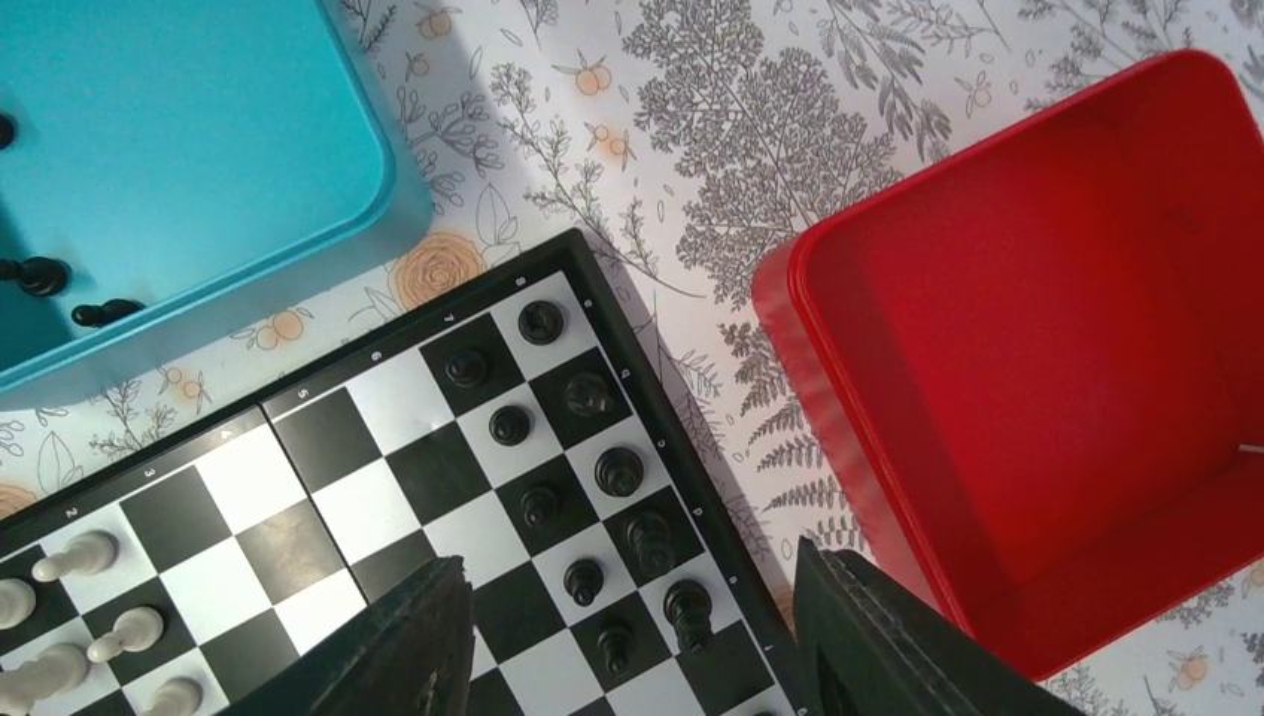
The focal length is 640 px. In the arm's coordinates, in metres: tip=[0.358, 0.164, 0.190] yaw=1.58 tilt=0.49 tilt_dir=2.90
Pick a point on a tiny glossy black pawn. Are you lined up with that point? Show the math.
Tiny glossy black pawn: pixel (620, 470)
Where the gripper would land: (601, 463)
Error right in the image ≈ 0.007 m
Error up in the image ≈ -0.003 m
Image right, in the arm's axes = (cos(yaw), sin(yaw)) = (cos(1.58), sin(1.58)) = (-0.009, 1.000)
Image up, in the arm's axes = (-sin(yaw), cos(yaw)) = (-1.000, -0.009)
Move = error right × image right + error up × image up = 0.007 × (-0.009, 1.000) + (-0.003) × (-1.000, -0.009) = (0.003, 0.007) m
Target = tip + move = (0.358, 0.164) + (0.003, 0.007) = (0.361, 0.171) m
Distance to move = √(0.003² + 0.007²) = 0.008 m
Lined up (within 0.02 m)? 0.008 < 0.02, so yes
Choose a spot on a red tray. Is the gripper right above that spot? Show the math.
Red tray: pixel (1011, 316)
Where the gripper would land: (601, 463)
Error right in the image ≈ 0.184 m
Error up in the image ≈ 0.058 m
Image right, in the arm's axes = (cos(yaw), sin(yaw)) = (cos(1.58), sin(1.58)) = (-0.009, 1.000)
Image up, in the arm's axes = (-sin(yaw), cos(yaw)) = (-1.000, -0.009)
Move = error right × image right + error up × image up = 0.184 × (-0.009, 1.000) + 0.058 × (-1.000, -0.009) = (-0.060, 0.183) m
Target = tip + move = (0.358, 0.164) + (-0.060, 0.183) = (0.298, 0.347) m
Distance to move = √((-0.060)² + 0.183²) = 0.193 m
Lined up (within 0.02 m)? 0.193 ≥ 0.02, so no
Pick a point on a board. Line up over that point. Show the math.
Board: pixel (349, 476)
Where the gripper would land: (601, 463)
Error right in the image ≈ -0.098 m
Error up in the image ≈ -0.005 m
Image right, in the arm's axes = (cos(yaw), sin(yaw)) = (cos(1.58), sin(1.58)) = (-0.009, 1.000)
Image up, in the arm's axes = (-sin(yaw), cos(yaw)) = (-1.000, -0.009)
Move = error right × image right + error up × image up = -0.098 × (-0.009, 1.000) + (-0.005) × (-1.000, -0.009) = (0.006, -0.098) m
Target = tip + move = (0.358, 0.164) + (0.006, -0.098) = (0.364, 0.066) m
Distance to move = √(0.006² + (-0.098)²) = 0.098 m
Lined up before the move (within 0.02 m)? 0.098 ≥ 0.02, so no
